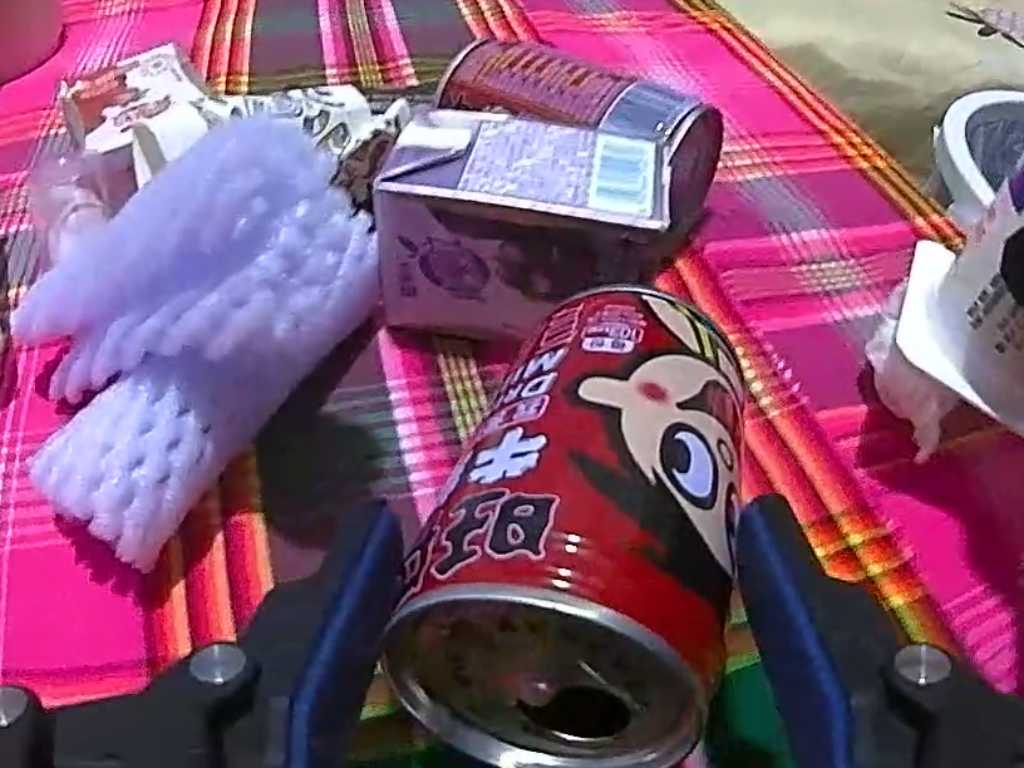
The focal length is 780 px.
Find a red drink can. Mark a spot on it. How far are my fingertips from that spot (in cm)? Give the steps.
Where the fingertips would meet: pixel (565, 517), depth ≈ 13.1 cm
Red drink can: pixel (579, 517), depth ≈ 9.9 cm
Ahead = object depth − fingertip depth = 9.9 − 13.1 = -3.2 cm
Right of the fingertips ≈ 0.2 cm
Down from the fingertips ≈ -0.9 cm
Distance = √(ahead² + right² + down²) = √((-3.2)² + 0.2² + (-0.9)²) = 3.3 cm
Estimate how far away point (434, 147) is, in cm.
18.9
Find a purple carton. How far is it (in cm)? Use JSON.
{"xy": [503, 216], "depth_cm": 18.0}
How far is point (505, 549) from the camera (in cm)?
9.6
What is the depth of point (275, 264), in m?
0.140
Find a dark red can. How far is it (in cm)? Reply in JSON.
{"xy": [579, 103], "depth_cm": 22.5}
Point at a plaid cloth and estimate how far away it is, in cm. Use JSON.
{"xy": [830, 229], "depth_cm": 27.2}
